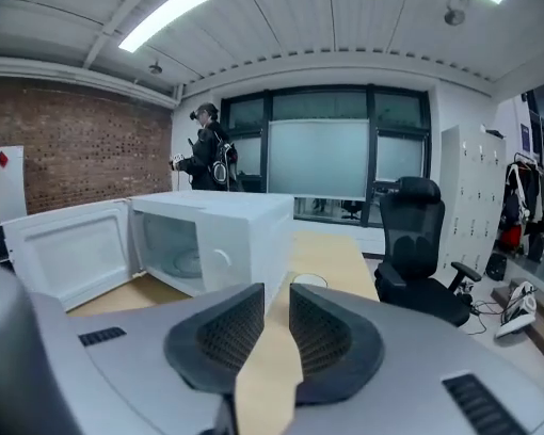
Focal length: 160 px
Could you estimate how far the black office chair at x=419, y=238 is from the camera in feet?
3.0 feet
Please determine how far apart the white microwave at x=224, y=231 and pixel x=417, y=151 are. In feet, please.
10.1 feet
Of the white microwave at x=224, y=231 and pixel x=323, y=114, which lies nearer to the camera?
The white microwave at x=224, y=231
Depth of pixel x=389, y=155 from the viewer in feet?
6.8 feet
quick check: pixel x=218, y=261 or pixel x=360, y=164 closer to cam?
Pixel x=218, y=261
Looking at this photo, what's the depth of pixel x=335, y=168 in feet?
8.1 feet
